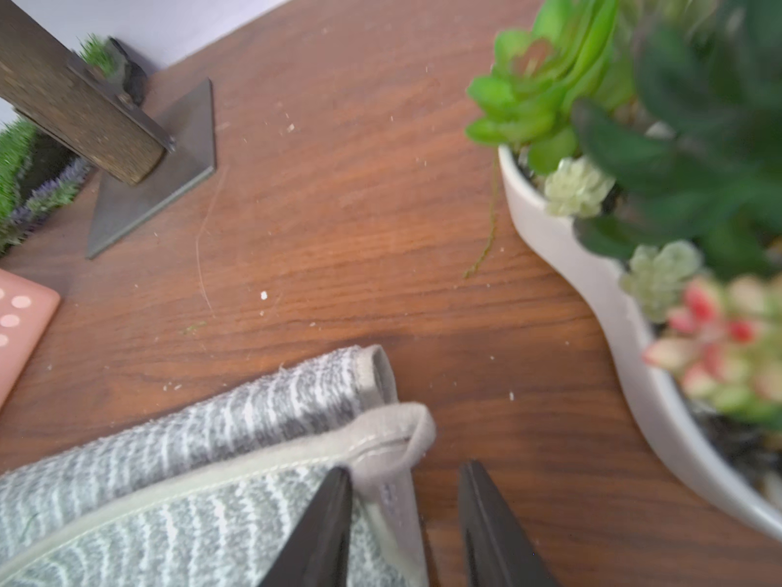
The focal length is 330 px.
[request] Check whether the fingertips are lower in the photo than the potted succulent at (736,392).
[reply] yes
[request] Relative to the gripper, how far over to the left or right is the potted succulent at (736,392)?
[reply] 2.0 inches right
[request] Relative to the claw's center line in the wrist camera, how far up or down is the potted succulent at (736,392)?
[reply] 2.1 inches up
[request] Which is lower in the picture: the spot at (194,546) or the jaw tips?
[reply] the spot at (194,546)
